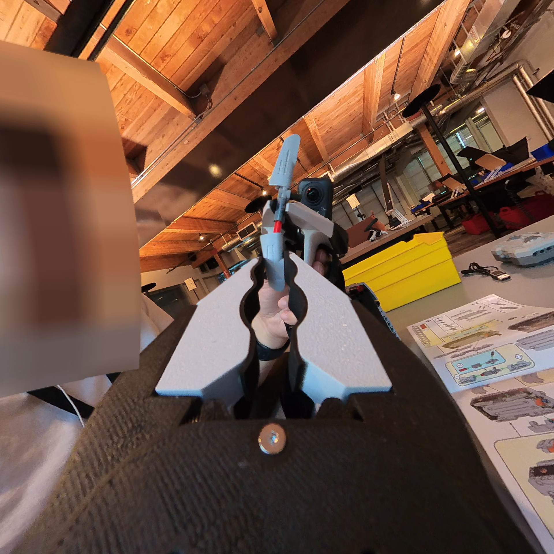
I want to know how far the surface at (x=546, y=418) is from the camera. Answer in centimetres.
14.9
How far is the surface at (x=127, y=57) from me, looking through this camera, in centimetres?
208.1
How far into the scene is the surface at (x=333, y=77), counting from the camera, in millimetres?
2488
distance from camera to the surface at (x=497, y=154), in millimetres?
3292
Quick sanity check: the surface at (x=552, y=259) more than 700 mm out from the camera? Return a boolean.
false
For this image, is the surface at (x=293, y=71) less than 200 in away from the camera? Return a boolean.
true
